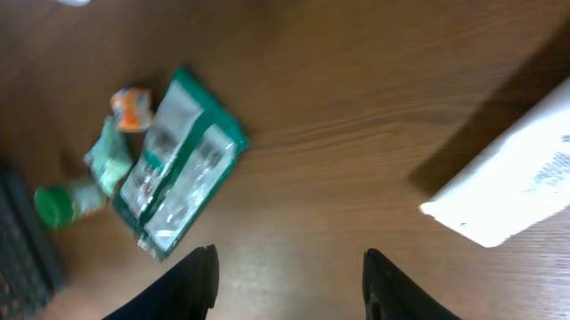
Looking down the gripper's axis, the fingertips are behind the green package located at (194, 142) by 267 mm.
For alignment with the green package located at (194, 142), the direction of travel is left.
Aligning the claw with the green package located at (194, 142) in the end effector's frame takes 113 mm left and 61 mm down.
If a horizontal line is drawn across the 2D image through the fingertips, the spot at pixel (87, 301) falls below it.
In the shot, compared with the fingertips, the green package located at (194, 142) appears higher.
